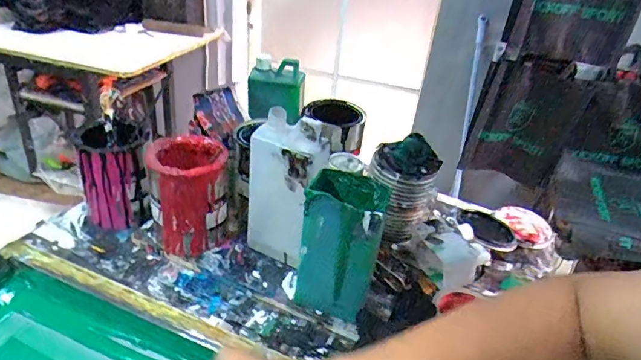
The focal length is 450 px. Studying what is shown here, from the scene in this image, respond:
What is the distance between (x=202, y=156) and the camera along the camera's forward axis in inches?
25.63

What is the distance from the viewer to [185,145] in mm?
643

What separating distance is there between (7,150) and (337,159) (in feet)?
6.86

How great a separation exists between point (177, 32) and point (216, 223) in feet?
5.03

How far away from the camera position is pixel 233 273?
25.27 inches

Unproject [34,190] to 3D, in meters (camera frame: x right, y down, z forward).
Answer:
(-1.433, 0.053, 2.251)

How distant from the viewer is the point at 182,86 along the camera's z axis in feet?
6.61

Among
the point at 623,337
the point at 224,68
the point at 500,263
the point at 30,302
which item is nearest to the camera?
the point at 623,337

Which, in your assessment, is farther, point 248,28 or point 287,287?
point 248,28

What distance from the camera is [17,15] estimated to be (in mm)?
1738

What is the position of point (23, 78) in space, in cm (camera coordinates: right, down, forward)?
(-109.5, -37.4, 165.9)

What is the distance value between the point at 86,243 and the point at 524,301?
0.60m

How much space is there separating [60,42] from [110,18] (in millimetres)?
228

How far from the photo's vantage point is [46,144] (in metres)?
1.98

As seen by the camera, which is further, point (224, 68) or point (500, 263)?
point (224, 68)

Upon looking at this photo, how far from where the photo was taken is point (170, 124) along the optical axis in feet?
6.59

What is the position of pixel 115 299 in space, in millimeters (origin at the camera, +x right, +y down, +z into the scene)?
(-243, 141, 532)

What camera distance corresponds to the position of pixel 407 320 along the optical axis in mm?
552

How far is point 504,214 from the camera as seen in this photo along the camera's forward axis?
821 millimetres

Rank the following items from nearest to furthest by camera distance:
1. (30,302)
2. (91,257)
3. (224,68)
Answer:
(30,302)
(91,257)
(224,68)

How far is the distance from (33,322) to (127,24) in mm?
1625

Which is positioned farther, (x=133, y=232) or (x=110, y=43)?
(x=110, y=43)

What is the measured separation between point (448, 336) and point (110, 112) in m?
0.60
